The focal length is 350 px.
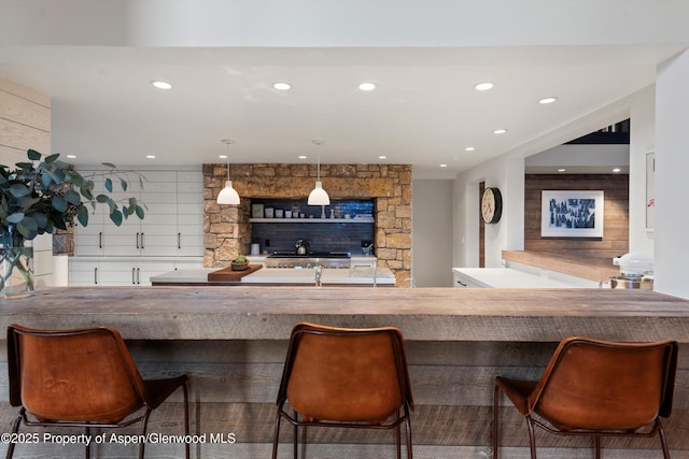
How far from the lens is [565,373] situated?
42.4 inches

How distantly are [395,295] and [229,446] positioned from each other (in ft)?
3.15

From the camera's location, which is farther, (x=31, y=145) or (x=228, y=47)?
(x=31, y=145)

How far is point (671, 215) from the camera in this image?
5.20 feet

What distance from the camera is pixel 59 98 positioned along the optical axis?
264 centimetres

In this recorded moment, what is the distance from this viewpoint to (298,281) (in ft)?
10.4

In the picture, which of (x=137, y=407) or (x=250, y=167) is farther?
(x=250, y=167)

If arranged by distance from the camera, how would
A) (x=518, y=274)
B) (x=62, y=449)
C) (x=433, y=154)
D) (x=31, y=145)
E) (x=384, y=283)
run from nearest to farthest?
(x=62, y=449) < (x=31, y=145) < (x=384, y=283) < (x=518, y=274) < (x=433, y=154)

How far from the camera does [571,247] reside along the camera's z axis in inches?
224

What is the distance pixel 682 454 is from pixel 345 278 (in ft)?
7.43

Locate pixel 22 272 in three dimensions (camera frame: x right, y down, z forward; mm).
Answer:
(-1370, 183, 1501)

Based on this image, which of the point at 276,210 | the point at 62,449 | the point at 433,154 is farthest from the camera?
the point at 276,210

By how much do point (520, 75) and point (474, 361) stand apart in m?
1.78

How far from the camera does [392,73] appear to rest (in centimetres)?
219

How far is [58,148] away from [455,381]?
205 inches

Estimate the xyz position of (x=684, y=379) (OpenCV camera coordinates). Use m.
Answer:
(1.36, 0.60, 1.42)

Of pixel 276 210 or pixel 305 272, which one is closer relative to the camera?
pixel 305 272

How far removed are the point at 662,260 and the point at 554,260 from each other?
1772 millimetres

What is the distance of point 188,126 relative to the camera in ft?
11.2

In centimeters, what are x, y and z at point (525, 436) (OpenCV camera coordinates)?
(76, 87, 147)

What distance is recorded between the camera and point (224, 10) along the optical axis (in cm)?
153

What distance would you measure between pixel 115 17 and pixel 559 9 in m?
1.92

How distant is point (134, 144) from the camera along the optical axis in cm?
419
